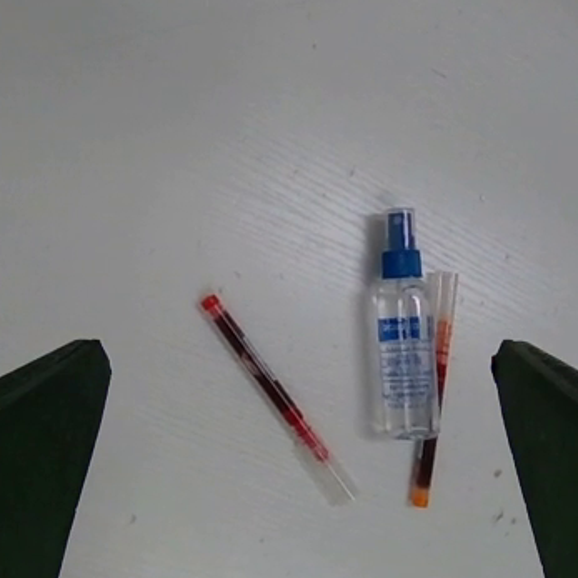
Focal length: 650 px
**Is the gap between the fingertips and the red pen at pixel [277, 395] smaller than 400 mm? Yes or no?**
yes

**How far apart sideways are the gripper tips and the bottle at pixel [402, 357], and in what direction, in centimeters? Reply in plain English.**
The lateral offset of the bottle at pixel [402, 357] from the gripper fingertips is 4.8 cm to the right.

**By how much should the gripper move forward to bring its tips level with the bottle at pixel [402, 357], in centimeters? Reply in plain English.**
Projected onto the approach axis, the distance from the fingertips to the bottle at pixel [402, 357] comes to 11.5 cm.

